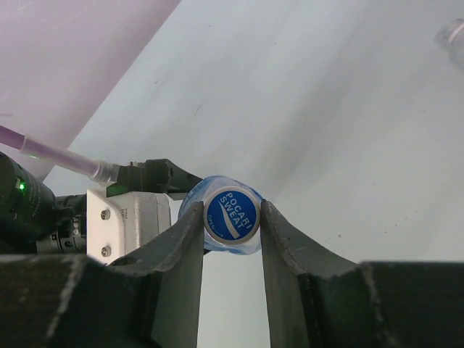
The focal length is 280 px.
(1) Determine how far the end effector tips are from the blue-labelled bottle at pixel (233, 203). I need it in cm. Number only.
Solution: 1.3
